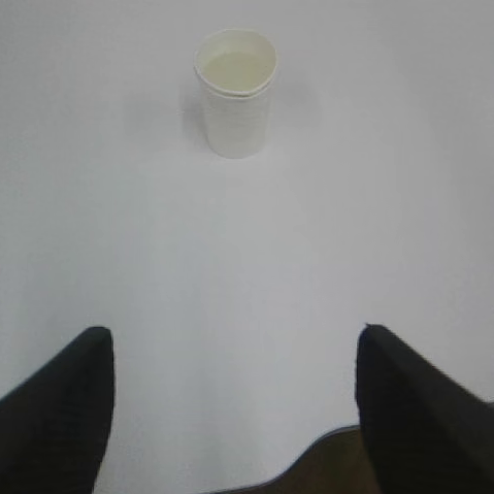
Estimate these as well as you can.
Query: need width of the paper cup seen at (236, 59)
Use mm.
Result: 42 mm
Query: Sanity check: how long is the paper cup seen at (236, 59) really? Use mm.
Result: 88 mm
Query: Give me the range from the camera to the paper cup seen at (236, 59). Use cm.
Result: 32.9 cm
